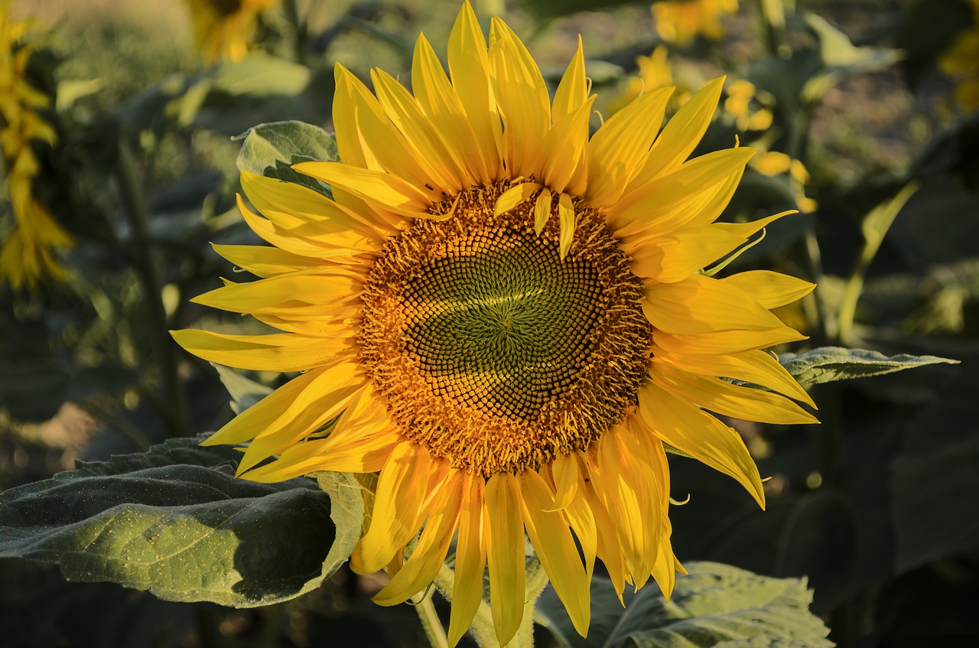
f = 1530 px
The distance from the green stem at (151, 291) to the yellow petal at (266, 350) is 0.443 metres.
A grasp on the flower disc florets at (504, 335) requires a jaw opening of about 0.106 metres.
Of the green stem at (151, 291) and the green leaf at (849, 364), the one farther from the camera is the green stem.
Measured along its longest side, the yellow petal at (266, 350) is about 0.069 metres.
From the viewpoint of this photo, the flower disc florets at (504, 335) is 0.602 metres away.
